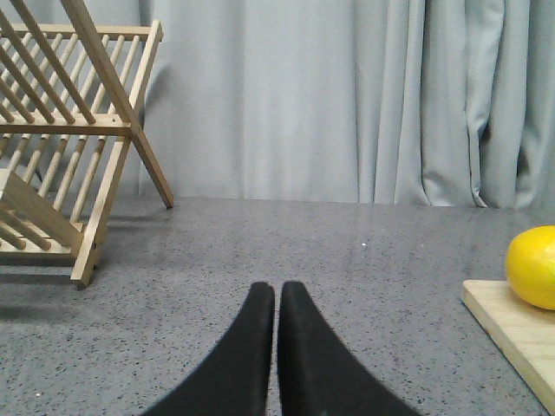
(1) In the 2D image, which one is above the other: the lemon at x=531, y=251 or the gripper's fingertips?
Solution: the lemon at x=531, y=251
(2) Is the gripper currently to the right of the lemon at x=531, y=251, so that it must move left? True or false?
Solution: false
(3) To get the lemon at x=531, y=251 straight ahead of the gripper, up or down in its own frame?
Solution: down
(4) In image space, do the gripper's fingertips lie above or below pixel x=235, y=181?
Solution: below
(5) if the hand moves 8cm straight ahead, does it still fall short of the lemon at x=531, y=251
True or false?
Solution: true
